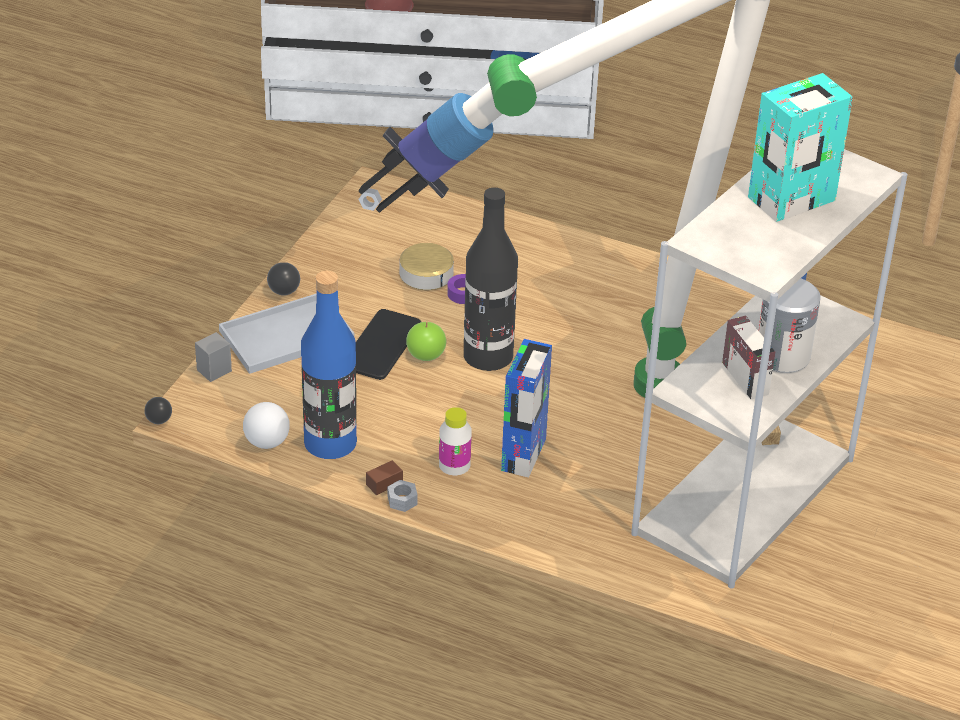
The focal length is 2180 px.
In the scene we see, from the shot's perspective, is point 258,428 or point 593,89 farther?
point 593,89

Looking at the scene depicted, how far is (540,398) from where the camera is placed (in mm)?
3051

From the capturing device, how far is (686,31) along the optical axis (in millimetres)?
5290

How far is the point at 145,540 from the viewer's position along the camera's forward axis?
154.63 inches

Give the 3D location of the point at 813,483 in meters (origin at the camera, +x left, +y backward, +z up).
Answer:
(-0.472, -3.086, -0.175)

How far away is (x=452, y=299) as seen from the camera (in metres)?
3.40

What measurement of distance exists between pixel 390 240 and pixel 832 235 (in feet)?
3.25

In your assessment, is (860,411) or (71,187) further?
(71,187)

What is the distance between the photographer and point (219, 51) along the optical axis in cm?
516.4

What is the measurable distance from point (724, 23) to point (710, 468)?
243.9cm

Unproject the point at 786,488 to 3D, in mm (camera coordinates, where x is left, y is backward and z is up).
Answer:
(-432, -3076, -181)

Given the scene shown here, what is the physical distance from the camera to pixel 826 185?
274.0cm

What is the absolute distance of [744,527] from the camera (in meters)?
3.01

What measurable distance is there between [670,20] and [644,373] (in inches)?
24.76

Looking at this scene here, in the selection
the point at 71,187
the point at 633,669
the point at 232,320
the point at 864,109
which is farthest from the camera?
the point at 864,109

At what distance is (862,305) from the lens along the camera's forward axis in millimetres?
4500

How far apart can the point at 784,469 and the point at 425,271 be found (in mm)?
663
